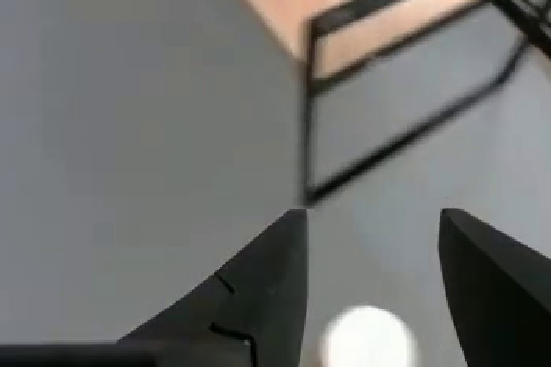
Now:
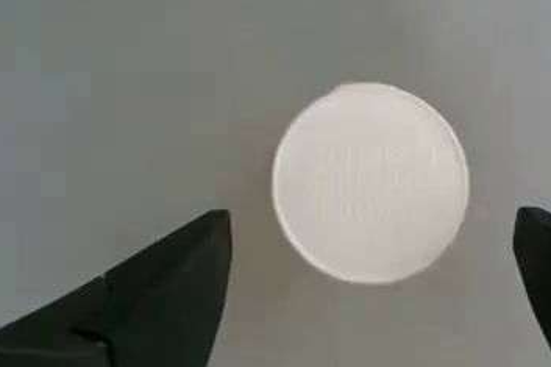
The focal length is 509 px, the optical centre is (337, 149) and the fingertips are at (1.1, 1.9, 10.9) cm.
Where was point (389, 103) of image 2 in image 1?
[377, 319]
